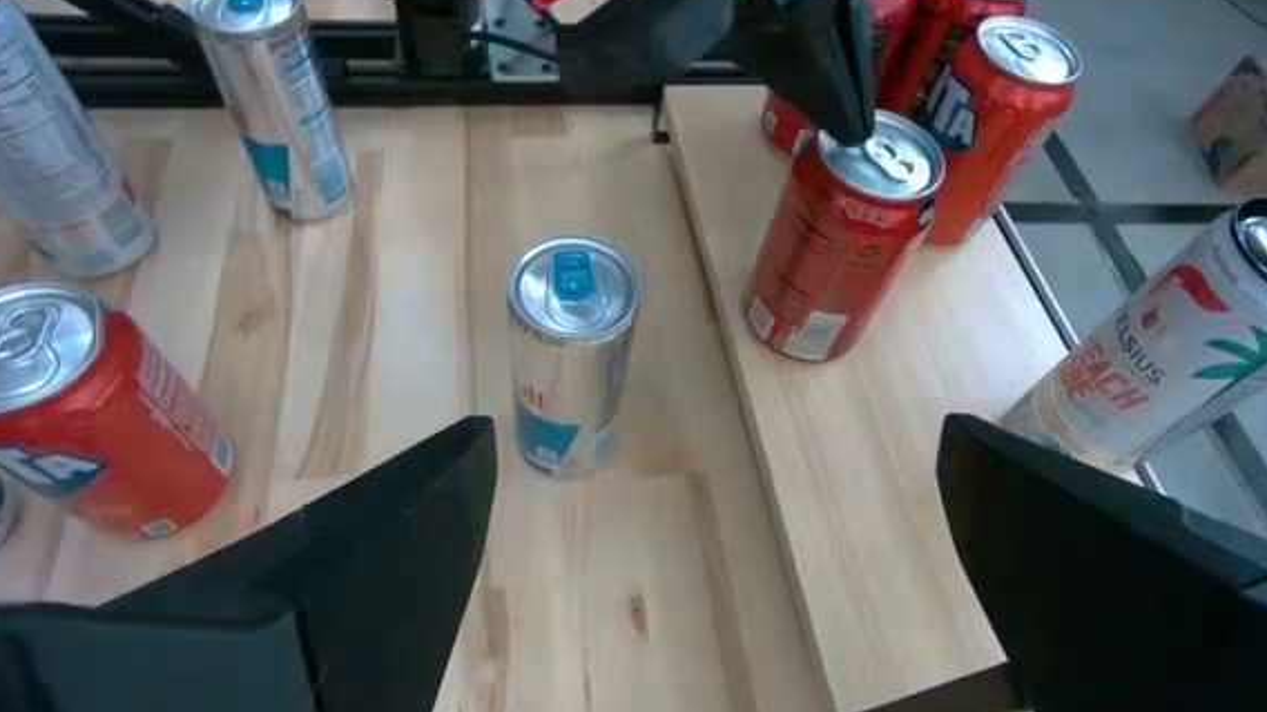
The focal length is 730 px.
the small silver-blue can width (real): 4.9 cm
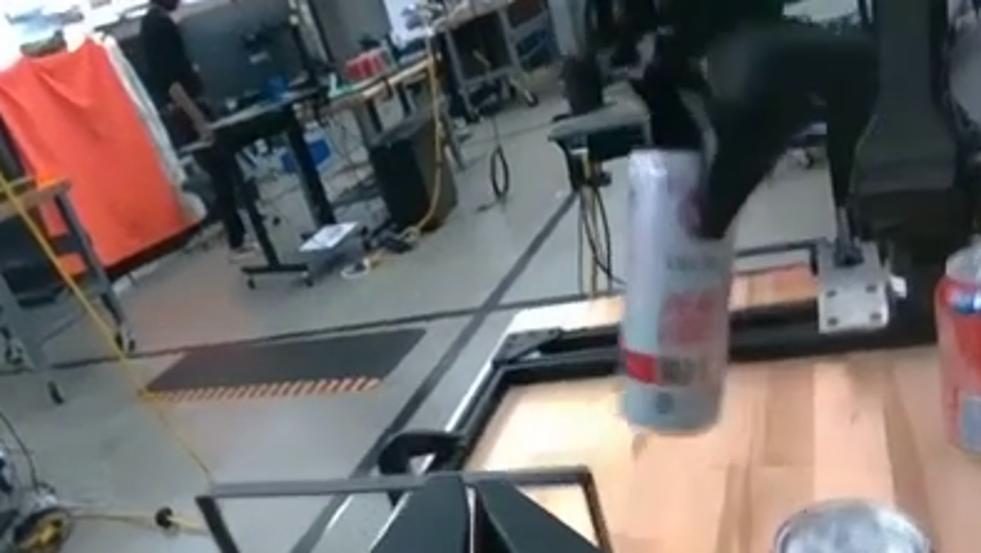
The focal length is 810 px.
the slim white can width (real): 5.4 cm
